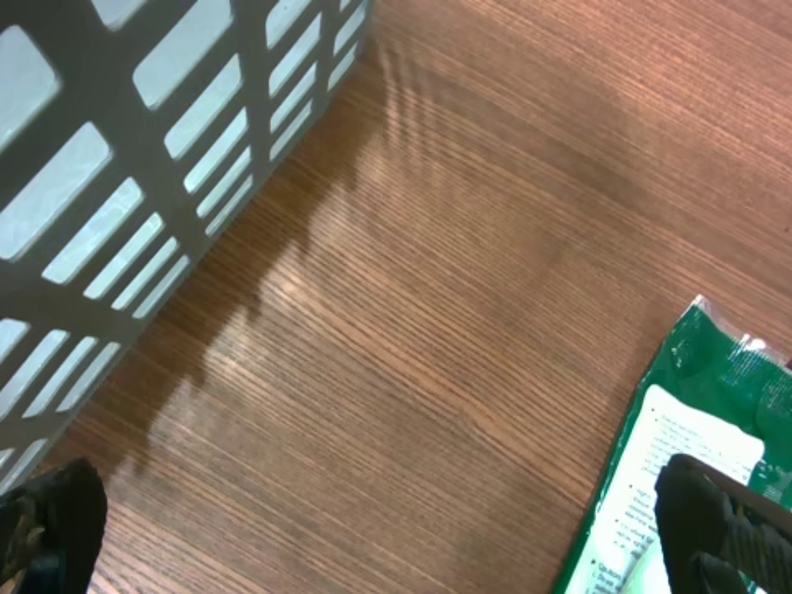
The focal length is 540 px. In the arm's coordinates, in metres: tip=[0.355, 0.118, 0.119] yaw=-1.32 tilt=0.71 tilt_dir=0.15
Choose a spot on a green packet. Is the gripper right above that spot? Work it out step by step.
Green packet: pixel (733, 406)
Spot straight below the gripper: (356, 457)
Gap right in the picture ≈ 0.164 m
Gap up in the picture ≈ 0.021 m
Picture right, in the arm's axes = (cos(yaw), sin(yaw)) = (cos(-1.32), sin(-1.32)) = (0.248, -0.969)
Picture up, in the arm's axes = (-sin(yaw), cos(yaw)) = (0.969, 0.248)
Move = gap right · picture right + gap up · picture up = 0.164 · (0.248, -0.969) + 0.021 · (0.969, 0.248) = (0.061, -0.154) m
Goal = tip + move = (0.355, 0.118) + (0.061, -0.154) = (0.416, -0.036) m
Length of the move = √(0.061² + (-0.154)²) = 0.166 m
Lined up (within 0.02 m)? 0.166 ≥ 0.02, so no
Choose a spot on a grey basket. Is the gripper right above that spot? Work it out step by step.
Grey basket: pixel (25, 170)
Spot straight below the gripper: (356, 457)
Gap right in the picture ≈ -0.062 m
Gap up in the picture ≈ 0.052 m
Picture right, in the arm's axes = (cos(yaw), sin(yaw)) = (cos(-1.32), sin(-1.32)) = (0.248, -0.969)
Picture up, in the arm's axes = (-sin(yaw), cos(yaw)) = (0.969, 0.248)
Move = gap right · picture right + gap up · picture up = -0.062 · (0.248, -0.969) + 0.052 · (0.969, 0.248) = (0.035, 0.073) m
Goal = tip + move = (0.355, 0.118) + (0.035, 0.073) = (0.390, 0.191) m
Length of the move = √(0.035² + 0.073²) = 0.081 m
Lined up (within 0.02 m)? 0.081 ≥ 0.02, so no
